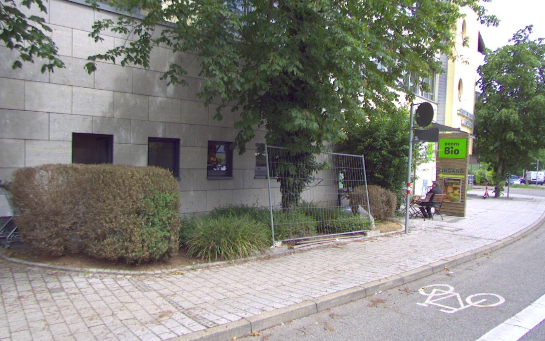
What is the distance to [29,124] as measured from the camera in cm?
657

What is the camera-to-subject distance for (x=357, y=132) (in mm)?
11884

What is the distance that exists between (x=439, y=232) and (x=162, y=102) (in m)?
7.60

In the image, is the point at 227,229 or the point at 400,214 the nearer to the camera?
the point at 227,229

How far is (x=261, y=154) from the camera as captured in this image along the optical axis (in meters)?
8.35

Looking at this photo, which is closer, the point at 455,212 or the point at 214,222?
the point at 214,222

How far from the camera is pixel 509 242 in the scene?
31.8ft

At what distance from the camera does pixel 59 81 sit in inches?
270

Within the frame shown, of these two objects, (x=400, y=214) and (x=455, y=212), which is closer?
(x=400, y=214)

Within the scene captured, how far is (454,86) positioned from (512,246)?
566 inches

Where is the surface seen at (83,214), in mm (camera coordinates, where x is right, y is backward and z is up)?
(-2790, -5416, -621)

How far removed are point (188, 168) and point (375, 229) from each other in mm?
4774

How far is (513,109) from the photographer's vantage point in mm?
24550

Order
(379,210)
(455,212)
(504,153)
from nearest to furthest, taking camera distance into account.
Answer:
(379,210) < (455,212) < (504,153)

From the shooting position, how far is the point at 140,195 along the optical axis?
5.29 meters

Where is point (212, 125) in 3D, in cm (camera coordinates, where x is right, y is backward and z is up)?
(-145, -922, 103)

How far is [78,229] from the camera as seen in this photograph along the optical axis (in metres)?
5.51

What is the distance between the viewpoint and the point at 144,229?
533cm

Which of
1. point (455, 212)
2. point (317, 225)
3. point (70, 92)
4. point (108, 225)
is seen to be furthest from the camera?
point (455, 212)

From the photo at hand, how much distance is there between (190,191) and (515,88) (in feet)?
80.0

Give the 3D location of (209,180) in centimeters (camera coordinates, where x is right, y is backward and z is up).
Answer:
(-153, -923, -25)

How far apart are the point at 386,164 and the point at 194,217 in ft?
22.9

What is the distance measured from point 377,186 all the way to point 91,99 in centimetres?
805
